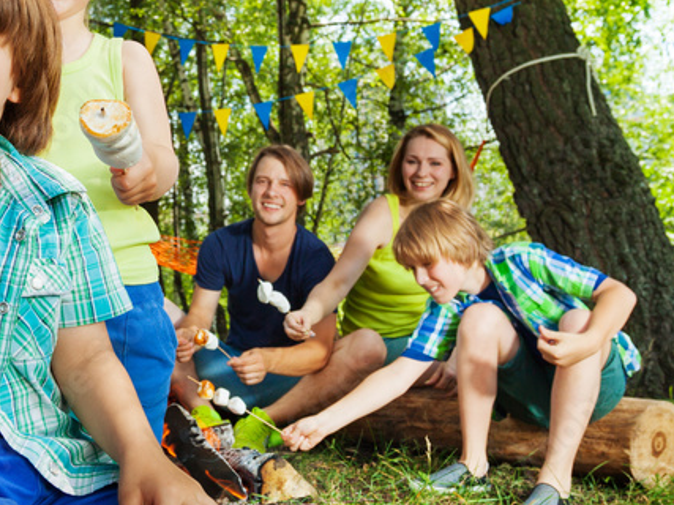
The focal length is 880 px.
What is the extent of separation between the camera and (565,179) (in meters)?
4.70

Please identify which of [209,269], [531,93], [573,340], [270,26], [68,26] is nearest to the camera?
[68,26]

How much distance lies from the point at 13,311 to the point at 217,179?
7.41 metres

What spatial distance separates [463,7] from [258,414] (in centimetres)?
272

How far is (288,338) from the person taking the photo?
12.2 ft

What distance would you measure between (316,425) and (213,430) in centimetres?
32

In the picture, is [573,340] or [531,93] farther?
[531,93]

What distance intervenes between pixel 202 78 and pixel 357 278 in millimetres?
5368

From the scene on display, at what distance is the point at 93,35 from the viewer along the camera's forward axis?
6.60 feet

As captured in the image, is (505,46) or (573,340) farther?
(505,46)

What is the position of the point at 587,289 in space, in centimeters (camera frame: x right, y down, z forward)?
(75, 10, 294)

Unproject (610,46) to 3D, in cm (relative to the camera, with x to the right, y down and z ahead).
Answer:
(317, -248, 1111)

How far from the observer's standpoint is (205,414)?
3.10m

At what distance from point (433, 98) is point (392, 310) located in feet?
27.3

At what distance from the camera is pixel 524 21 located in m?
4.74

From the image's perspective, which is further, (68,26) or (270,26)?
(270,26)

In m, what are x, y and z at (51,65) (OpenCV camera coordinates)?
(-0.47, -0.31, 1.37)

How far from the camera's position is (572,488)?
3075 mm

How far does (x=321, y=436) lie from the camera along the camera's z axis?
2.82 meters

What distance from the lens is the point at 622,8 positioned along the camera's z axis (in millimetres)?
10413

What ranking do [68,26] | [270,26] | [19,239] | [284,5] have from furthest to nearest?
[270,26] > [284,5] > [68,26] > [19,239]

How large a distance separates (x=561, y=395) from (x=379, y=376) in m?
0.55

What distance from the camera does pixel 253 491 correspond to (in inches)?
106
